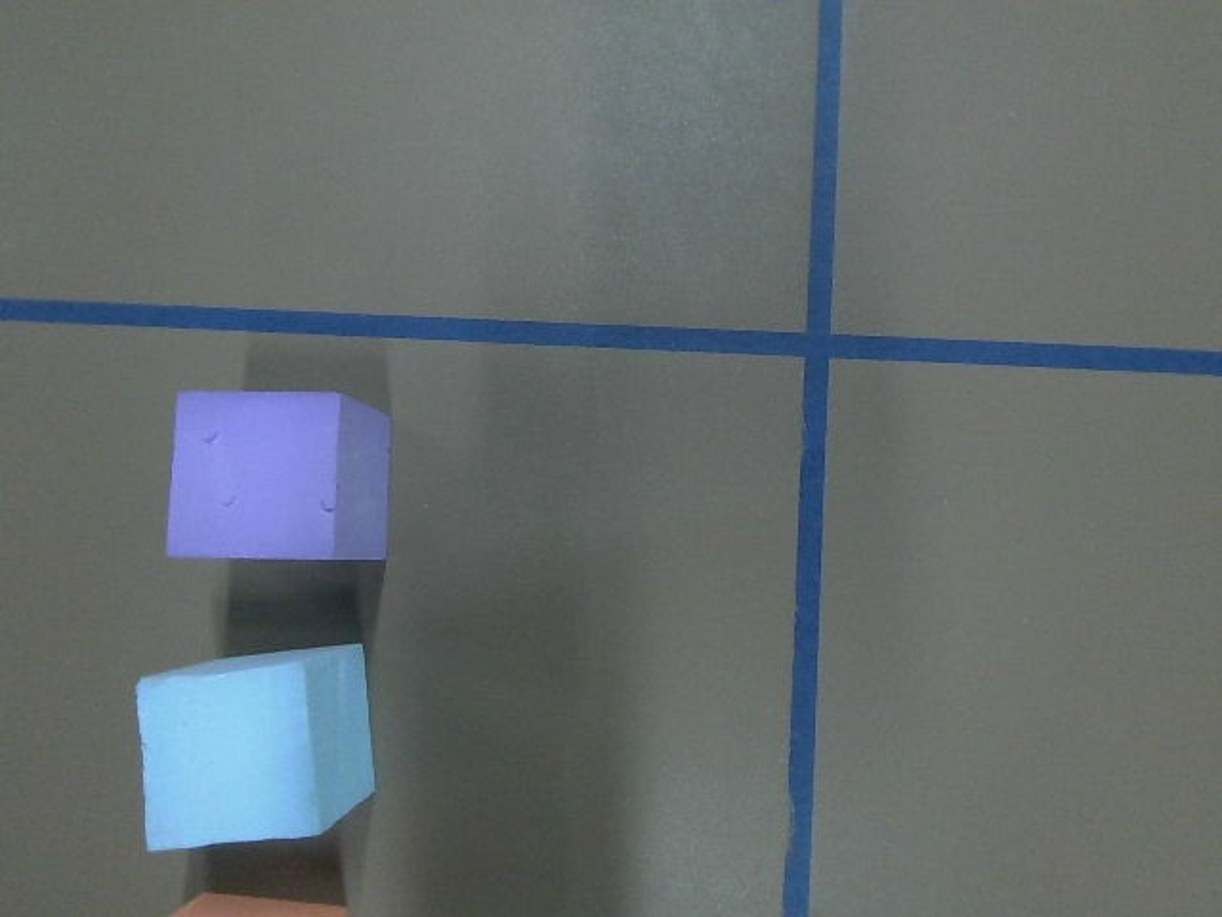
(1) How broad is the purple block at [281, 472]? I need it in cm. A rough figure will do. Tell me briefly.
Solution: Measured across, the purple block at [281, 472] comes to 8 cm.
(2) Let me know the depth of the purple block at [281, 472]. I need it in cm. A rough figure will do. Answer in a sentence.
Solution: The purple block at [281, 472] is at a depth of 32 cm.
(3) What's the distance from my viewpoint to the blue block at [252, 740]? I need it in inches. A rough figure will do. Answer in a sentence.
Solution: The camera is separated from the blue block at [252, 740] by 12 in.
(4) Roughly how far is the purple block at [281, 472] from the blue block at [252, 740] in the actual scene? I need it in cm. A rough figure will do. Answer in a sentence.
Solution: The Euclidean distance from the purple block at [281, 472] to the blue block at [252, 740] measures 9 cm.
